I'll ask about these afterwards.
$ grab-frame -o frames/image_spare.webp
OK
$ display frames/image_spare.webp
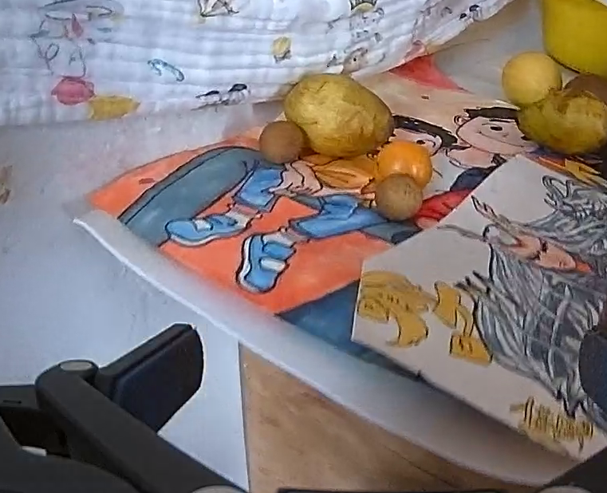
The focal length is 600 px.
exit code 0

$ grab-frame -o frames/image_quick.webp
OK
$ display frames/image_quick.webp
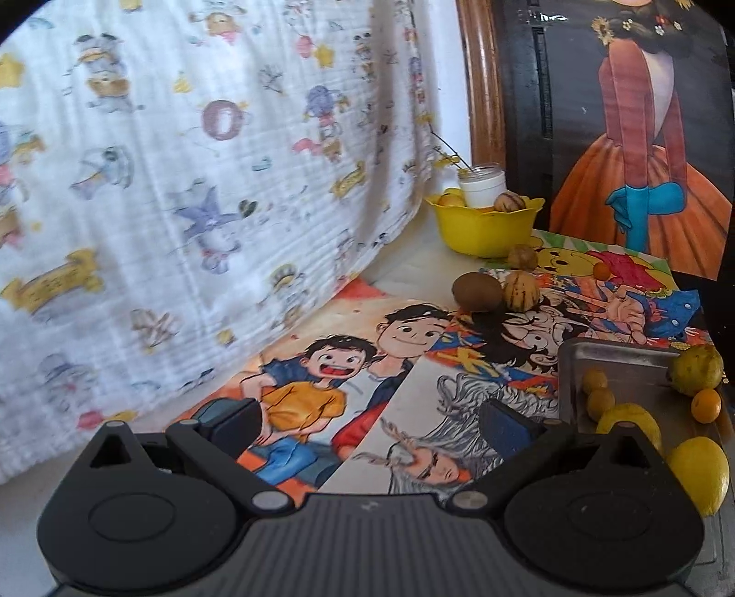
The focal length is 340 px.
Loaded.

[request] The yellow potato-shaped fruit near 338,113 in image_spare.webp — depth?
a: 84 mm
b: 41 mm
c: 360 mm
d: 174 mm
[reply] c
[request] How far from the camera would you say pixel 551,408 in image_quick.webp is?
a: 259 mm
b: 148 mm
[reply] a
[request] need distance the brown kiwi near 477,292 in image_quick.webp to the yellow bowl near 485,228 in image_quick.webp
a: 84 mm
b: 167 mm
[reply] b
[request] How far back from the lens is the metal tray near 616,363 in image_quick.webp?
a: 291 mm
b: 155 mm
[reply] a
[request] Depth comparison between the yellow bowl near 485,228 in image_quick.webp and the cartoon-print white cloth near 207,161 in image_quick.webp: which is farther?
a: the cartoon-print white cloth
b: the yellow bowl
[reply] b
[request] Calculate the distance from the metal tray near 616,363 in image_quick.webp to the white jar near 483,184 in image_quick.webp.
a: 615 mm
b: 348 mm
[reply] b
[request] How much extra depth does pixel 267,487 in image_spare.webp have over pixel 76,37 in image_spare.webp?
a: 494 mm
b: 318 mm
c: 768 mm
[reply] b
